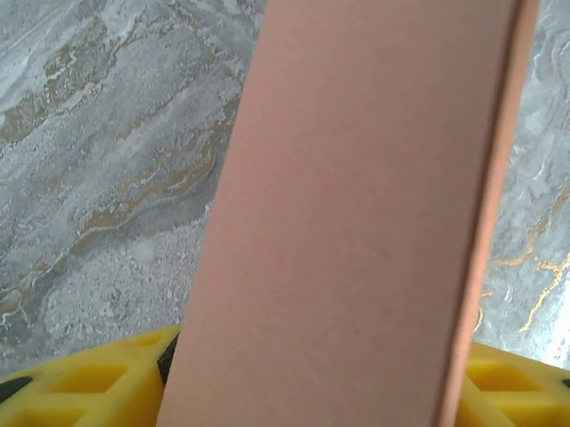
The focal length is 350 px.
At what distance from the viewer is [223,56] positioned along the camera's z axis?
203mm

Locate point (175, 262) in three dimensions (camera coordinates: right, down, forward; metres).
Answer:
(-0.058, 0.025, 0.178)

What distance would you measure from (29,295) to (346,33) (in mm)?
210

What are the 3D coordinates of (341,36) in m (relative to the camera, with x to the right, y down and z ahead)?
(0.009, -0.031, 0.061)

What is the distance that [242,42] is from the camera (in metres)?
0.203

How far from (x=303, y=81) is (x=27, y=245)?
0.203 metres

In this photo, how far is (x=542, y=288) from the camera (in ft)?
0.486

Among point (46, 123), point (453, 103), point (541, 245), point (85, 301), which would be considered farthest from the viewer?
point (46, 123)

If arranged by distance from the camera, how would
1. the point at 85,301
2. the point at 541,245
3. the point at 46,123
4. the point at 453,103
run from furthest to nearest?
the point at 46,123, the point at 85,301, the point at 541,245, the point at 453,103

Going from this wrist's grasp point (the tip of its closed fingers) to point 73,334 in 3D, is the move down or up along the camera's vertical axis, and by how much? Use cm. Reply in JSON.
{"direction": "down", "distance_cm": 2.7}

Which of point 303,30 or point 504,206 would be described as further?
point 504,206

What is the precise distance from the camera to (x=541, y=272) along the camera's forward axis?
15.0cm

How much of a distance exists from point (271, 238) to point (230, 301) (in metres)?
0.013

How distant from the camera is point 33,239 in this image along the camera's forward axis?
0.637 feet

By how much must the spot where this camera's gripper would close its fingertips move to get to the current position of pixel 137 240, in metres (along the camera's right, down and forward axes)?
(-0.081, -0.021, 0.091)

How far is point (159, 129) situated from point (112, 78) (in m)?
0.051

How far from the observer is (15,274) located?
191mm

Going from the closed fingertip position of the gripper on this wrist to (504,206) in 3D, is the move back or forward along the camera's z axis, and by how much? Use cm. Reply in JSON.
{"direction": "forward", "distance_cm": 6.6}

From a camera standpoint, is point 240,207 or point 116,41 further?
point 116,41

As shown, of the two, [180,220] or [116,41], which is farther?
[116,41]

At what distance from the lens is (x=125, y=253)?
0.183 m

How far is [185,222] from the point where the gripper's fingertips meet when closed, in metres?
0.109

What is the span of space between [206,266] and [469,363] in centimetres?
5.5

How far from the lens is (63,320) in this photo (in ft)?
0.590

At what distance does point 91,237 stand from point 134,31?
0.432 ft

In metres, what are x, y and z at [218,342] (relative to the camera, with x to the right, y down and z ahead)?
(-0.012, 0.023, 0.062)

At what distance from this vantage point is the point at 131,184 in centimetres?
19.3
